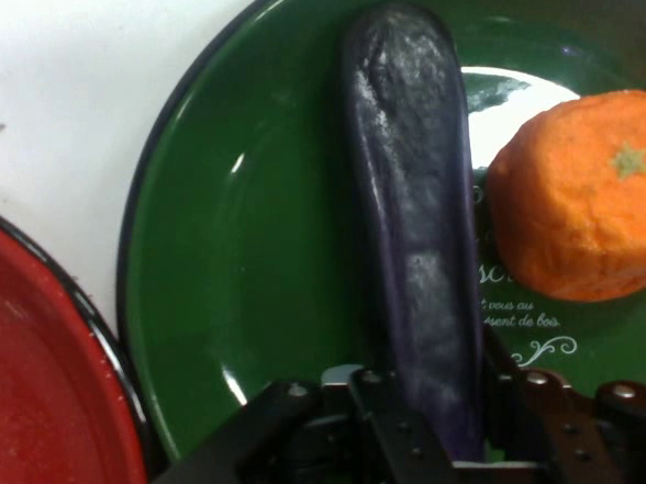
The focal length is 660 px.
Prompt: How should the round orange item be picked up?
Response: Gently, from both sides, without squeezing hard

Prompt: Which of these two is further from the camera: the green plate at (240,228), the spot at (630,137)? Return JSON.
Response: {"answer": "green plate at (240,228)"}

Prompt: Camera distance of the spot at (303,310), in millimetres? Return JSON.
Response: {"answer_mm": 223}

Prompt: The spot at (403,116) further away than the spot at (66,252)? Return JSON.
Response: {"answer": false}

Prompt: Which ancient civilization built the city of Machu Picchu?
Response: The Inca

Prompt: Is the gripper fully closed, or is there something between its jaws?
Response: Not fully closed; the eggplant is between them

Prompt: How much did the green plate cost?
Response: Can't tell from the photo

